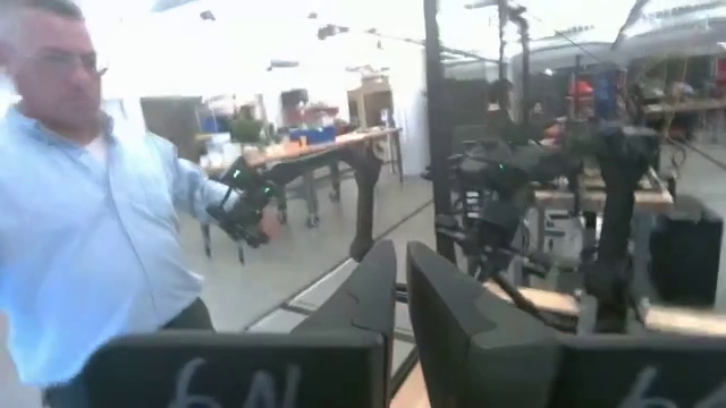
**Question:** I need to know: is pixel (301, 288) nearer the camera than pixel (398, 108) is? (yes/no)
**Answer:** Yes.

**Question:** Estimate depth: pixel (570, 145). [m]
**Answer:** It's roughly 0.63 m from the lens.

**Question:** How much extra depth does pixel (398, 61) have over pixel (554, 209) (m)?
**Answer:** By about 3.17 m.

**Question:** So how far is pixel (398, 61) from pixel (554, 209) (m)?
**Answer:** Just about 3.78 m.

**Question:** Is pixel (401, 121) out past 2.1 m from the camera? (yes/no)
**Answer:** Yes.

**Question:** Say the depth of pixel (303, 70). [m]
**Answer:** It's roughly 4.85 m from the lens.

